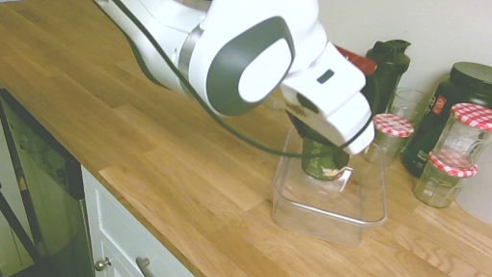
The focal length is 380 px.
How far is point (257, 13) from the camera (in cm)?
35.4
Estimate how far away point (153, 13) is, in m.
0.410
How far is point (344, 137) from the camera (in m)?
0.446
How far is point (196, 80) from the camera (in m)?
0.368
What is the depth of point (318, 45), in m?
0.417
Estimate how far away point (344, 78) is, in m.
0.418
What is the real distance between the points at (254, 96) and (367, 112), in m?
0.150
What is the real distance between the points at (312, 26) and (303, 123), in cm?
21.8
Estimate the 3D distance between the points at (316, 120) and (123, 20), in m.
0.267
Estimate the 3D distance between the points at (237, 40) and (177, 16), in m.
0.097
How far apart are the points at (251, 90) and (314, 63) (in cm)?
10.2
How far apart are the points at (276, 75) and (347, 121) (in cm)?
11.3
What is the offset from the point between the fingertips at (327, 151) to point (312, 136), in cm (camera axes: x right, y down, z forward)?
-2.1, -2.5, 1.6
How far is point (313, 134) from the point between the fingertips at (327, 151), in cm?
3.7
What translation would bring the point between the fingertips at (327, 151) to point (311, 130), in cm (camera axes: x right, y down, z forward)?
-2.5, -3.3, 0.6
